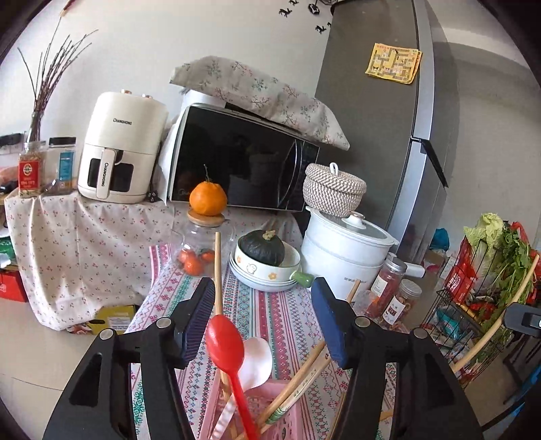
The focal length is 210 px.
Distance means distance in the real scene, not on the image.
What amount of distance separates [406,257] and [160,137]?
40.90 inches

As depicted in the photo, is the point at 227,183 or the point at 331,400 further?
the point at 227,183

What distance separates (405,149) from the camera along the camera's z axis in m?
0.566

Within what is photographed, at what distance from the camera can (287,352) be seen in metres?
0.300

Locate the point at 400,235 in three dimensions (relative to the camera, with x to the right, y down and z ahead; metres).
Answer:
(0.464, 0.023, 0.600)

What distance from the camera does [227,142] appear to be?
1.645ft

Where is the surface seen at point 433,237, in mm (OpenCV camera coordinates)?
(2165, 109, 1999)

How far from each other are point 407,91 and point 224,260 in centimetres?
86.9

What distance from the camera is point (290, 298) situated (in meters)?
0.450

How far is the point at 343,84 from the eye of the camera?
75.0 cm

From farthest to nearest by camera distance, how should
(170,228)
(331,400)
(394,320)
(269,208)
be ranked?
(269,208) → (170,228) → (394,320) → (331,400)

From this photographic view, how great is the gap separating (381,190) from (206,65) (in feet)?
2.225

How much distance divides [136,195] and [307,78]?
987mm

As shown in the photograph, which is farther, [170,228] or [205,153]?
[170,228]

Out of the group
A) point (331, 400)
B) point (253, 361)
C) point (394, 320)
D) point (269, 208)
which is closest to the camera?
point (253, 361)

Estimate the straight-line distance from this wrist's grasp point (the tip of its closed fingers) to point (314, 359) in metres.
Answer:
0.084

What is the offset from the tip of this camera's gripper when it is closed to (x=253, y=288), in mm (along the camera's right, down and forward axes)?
(-25, 100, 321)

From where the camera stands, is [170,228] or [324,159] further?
[324,159]

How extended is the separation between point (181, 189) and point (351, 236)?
41.4cm

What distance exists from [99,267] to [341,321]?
2.096ft

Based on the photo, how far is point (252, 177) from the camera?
0.592 m

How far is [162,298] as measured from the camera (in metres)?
0.334

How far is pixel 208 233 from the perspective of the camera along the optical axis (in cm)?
43.5

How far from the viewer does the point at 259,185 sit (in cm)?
62.2

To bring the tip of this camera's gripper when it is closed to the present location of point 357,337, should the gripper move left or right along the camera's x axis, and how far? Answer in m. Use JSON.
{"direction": "right", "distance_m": 0.037}

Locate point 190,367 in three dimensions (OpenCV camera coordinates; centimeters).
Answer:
(-10.2, 19.0, 22.5)

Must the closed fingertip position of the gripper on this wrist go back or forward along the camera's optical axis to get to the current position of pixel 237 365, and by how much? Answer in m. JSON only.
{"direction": "back", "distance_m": 0.027}
